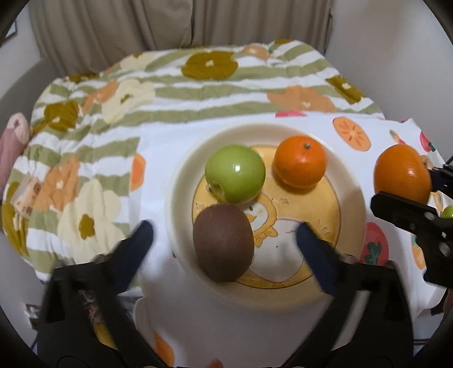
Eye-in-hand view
From the green fruit at x=235, y=171, in which camera directions and by how much does the bowl at x=279, y=280 lie? Left/right, up/down, forward/back please.

Right by 4.1 cm, down by 9.7 cm and back by 1.1 cm.

With the gripper camera view in mind, would the green fruit at x=235, y=171 be narrower than 10 cm? True or false?

True.

